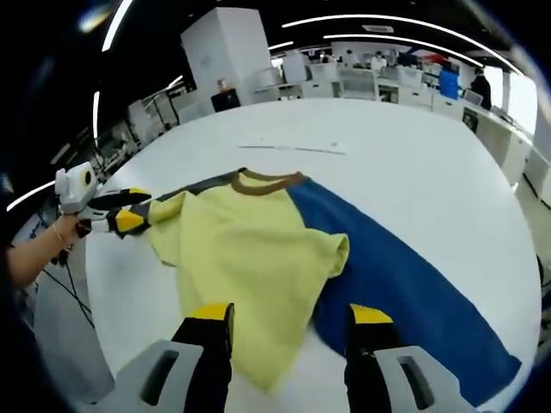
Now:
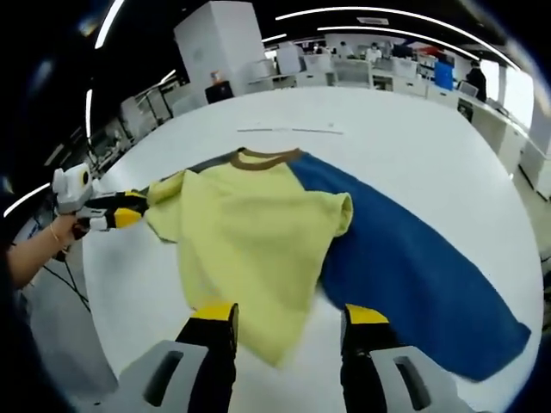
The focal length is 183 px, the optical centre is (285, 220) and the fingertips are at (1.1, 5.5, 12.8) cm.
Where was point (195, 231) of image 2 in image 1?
[193, 257]
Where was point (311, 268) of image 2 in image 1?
[303, 310]
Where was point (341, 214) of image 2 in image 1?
[336, 255]
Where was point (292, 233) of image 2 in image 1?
[287, 273]
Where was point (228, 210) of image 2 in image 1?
[226, 239]
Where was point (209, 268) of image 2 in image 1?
[207, 298]
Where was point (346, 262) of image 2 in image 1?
[339, 303]
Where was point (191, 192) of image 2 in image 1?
[190, 215]
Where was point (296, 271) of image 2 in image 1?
[289, 311]
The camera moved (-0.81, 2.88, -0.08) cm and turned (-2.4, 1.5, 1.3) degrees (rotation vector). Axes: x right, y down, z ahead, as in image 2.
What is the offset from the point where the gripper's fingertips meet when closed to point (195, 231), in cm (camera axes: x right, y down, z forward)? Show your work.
Same point in image 1: (193, 257)
Lens distortion: too large to triangulate
Estimated depth: about 20.2 cm
Right of the camera: about -10.9 cm
Down from the camera: about 1.2 cm
Offset = (right, down, depth) - fingertips = (-10.9, 1.2, 20.2) - (1.1, 5.5, 12.8) = (-12.0, -4.3, 7.4) cm
Between the fingers? no
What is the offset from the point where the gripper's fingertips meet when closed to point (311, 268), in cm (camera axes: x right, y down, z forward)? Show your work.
Same point in image 1: (303, 310)
Lens distortion: too large to triangulate
Estimated depth: about 14.6 cm
Right of the camera = (x - centre x) * depth / focal length = (311 - 285) * 14.6 / 183 = 2.1 cm
Down from the camera = (y - centre y) * depth / focal length = (268 - 220) * 14.6 / 183 = 3.8 cm
Offset = (right, down, depth) - fingertips = (2.1, 3.8, 14.6) - (1.1, 5.5, 12.8) = (1.0, -1.7, 1.8) cm
Between the fingers? no
